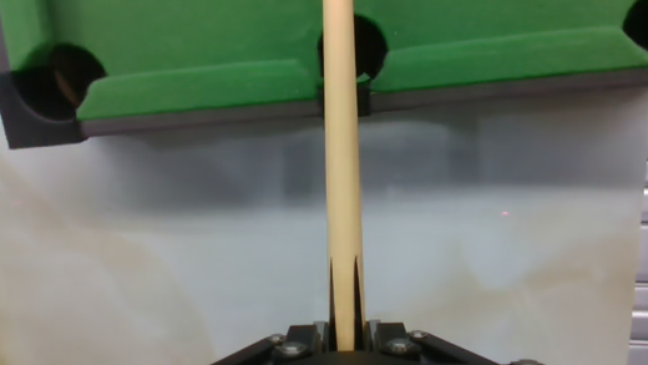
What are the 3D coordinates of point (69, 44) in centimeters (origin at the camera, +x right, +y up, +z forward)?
(-12.9, 7.0, 29.5)

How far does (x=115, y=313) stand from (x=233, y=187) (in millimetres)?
124

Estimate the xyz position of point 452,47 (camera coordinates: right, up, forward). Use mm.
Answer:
(59, 62, 255)

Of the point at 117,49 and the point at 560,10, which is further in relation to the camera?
the point at 117,49

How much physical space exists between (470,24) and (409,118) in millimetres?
82

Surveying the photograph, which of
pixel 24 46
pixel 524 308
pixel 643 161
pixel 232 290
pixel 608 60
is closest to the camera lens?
pixel 608 60

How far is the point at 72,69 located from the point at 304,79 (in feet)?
0.419

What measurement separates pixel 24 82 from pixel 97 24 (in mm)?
46

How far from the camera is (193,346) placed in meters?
0.391

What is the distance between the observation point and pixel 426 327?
1.193 ft

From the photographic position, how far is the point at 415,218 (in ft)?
1.141

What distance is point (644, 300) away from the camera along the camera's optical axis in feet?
1.122

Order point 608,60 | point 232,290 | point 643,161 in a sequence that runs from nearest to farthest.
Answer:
point 608,60 < point 643,161 < point 232,290

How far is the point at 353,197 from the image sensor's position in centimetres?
16.7

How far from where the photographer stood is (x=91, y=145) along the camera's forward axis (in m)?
0.367

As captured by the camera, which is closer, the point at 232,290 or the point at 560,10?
the point at 560,10

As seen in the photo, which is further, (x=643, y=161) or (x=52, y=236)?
(x=52, y=236)

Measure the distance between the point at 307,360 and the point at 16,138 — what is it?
0.767 feet

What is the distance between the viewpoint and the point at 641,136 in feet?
1.041

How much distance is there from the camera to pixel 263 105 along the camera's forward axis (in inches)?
10.74

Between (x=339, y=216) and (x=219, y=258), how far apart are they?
0.222 metres

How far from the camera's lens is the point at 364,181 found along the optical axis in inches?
13.66

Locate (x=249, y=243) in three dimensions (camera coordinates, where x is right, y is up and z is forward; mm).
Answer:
(-48, -39, 367)
